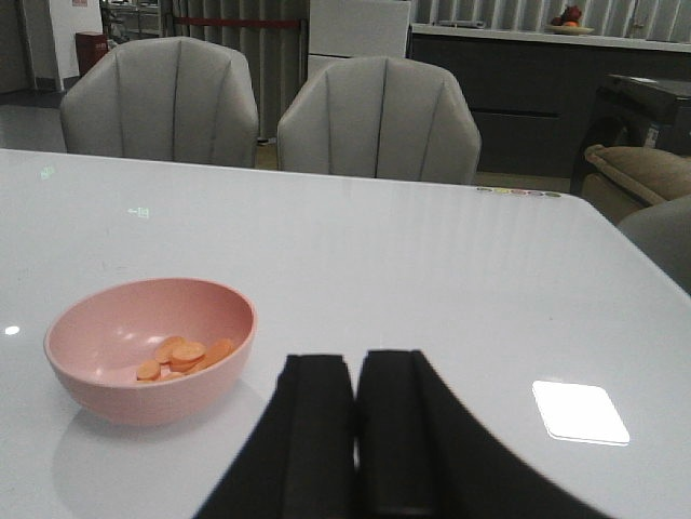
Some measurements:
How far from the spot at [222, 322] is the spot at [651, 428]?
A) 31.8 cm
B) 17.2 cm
A) 31.8 cm

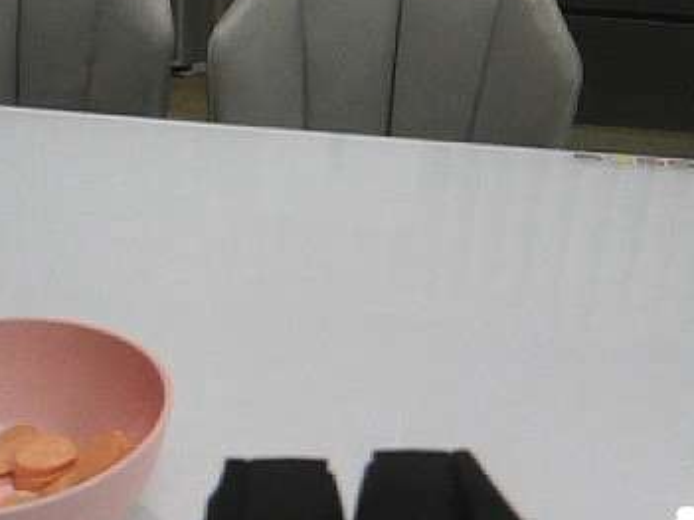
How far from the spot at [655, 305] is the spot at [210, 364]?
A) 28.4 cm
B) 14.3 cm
A) 28.4 cm

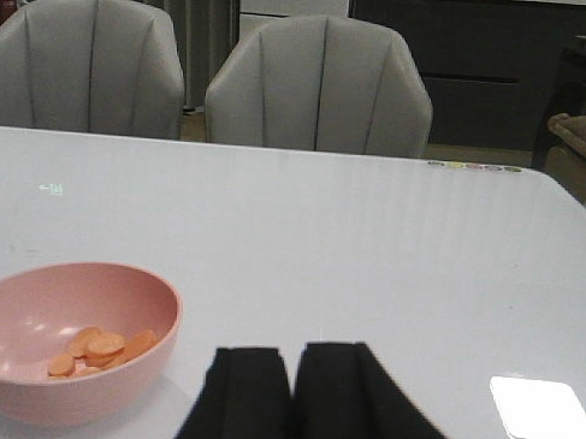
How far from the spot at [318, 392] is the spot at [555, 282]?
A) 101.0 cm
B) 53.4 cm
B) 53.4 cm

